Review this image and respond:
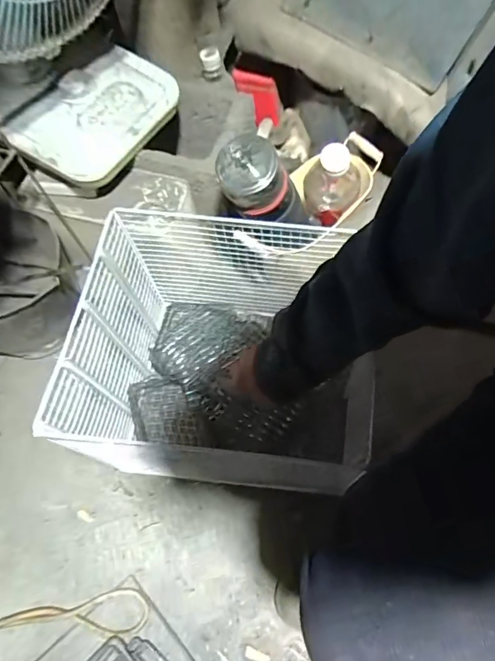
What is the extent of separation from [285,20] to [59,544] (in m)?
0.881

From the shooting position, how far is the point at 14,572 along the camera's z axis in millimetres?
619

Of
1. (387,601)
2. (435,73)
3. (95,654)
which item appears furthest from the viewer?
(435,73)

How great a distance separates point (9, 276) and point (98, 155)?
30.3cm

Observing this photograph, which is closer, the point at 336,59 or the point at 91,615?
the point at 91,615

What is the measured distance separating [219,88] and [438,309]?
2.089 ft

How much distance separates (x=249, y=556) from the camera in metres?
0.600

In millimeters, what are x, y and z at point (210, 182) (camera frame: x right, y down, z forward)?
(-54, -231, 729)

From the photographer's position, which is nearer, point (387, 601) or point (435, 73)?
point (387, 601)

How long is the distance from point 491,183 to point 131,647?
2.193ft

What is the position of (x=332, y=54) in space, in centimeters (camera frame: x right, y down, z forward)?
(14.1, -43.2, 71.7)

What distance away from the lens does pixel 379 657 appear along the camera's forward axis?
15.9 centimetres

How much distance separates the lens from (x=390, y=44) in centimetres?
69.3

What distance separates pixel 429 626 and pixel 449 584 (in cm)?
1.9

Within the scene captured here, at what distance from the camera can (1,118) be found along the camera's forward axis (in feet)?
2.222

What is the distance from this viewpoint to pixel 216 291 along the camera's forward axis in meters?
0.753

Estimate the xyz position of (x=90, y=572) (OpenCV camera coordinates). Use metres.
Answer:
(-0.221, 0.350, 0.612)

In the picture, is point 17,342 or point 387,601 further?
point 17,342

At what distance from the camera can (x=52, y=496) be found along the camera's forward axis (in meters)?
0.672

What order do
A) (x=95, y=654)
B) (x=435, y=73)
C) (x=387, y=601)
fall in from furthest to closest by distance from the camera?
(x=435, y=73), (x=95, y=654), (x=387, y=601)

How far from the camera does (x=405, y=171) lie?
1.019 ft

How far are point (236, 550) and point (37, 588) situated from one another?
28.1 cm

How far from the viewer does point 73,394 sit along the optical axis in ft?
1.731
